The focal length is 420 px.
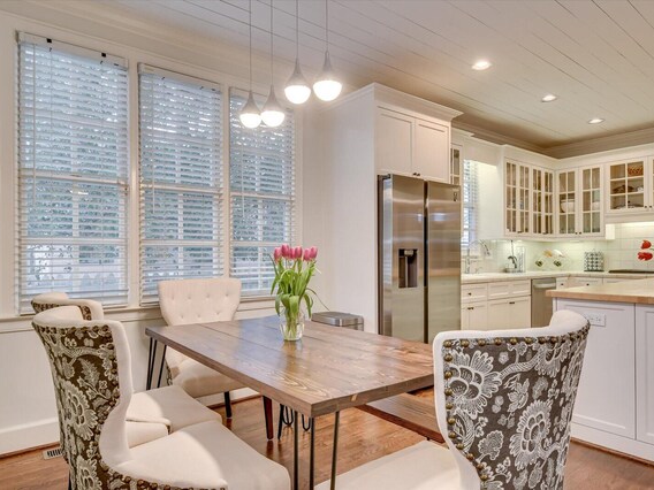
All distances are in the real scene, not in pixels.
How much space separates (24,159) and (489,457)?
294 centimetres

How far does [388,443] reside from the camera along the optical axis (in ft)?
8.57

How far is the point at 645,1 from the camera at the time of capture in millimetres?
2680

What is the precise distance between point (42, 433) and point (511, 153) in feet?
18.1

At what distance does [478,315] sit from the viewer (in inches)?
175

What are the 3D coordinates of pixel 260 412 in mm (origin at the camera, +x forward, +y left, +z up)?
(3145, 493, -1250)

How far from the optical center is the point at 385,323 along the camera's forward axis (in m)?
3.55

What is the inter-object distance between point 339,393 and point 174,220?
235 cm

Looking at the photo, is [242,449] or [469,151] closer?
[242,449]

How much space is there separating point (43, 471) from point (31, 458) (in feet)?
0.72

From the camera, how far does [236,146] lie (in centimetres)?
348

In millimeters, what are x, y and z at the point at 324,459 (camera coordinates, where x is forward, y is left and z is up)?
(2385, 16, -1217)

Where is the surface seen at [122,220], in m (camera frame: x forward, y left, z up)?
(2.96, 1.43, 0.17)

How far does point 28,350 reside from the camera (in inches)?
103

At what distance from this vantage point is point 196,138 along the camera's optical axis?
327 centimetres

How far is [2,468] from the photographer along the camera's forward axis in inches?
92.4

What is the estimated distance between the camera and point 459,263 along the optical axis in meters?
4.04

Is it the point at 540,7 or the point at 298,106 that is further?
the point at 298,106

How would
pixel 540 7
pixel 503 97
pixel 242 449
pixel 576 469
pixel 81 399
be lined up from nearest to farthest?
pixel 81 399 → pixel 242 449 → pixel 576 469 → pixel 540 7 → pixel 503 97

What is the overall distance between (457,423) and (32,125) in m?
2.94

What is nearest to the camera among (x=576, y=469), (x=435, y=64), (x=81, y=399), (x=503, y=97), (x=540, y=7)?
(x=81, y=399)

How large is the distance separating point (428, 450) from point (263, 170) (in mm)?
2739

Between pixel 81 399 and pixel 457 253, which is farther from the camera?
pixel 457 253
